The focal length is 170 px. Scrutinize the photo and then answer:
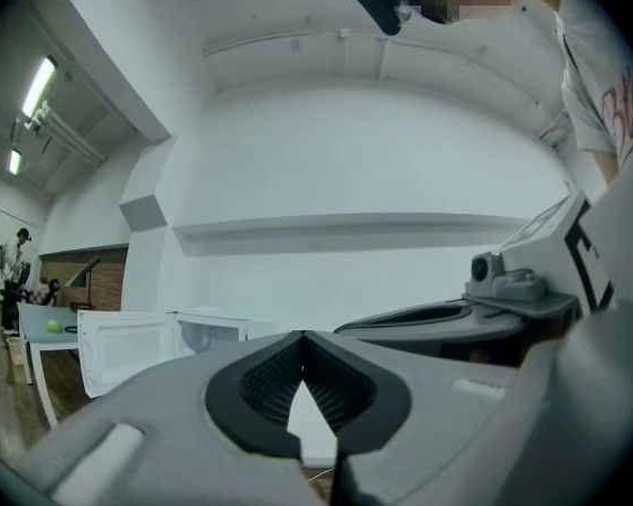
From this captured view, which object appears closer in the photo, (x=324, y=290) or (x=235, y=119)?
(x=324, y=290)

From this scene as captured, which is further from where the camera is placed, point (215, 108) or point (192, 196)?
point (215, 108)

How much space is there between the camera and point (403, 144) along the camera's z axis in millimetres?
964

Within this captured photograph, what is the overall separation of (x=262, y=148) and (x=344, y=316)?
1.148 meters

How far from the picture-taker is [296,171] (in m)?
0.905

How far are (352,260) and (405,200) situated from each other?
439mm

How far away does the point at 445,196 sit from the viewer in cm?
86.1

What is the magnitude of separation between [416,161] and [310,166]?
678 mm

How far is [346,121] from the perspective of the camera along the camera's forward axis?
1.024 meters

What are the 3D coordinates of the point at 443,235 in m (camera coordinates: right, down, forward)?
(0.822, -0.109, 0.961)

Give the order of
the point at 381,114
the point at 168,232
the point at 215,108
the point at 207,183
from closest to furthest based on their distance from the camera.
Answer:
the point at 168,232
the point at 207,183
the point at 381,114
the point at 215,108

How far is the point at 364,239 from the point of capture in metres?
0.968

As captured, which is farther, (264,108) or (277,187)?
(264,108)

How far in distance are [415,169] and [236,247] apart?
1.207m

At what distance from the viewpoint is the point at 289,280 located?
921mm

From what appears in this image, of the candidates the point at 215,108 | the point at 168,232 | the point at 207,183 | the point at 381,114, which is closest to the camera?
the point at 168,232

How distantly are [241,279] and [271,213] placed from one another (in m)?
0.427

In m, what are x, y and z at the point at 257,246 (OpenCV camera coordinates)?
(-0.356, -0.037, 0.972)

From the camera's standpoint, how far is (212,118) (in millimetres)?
1111

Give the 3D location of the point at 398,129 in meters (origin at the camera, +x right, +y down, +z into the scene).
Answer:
(0.610, -0.898, 1.008)

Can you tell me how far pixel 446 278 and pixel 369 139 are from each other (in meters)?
1.008

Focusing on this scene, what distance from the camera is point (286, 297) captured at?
898 mm

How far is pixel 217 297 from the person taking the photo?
0.902m
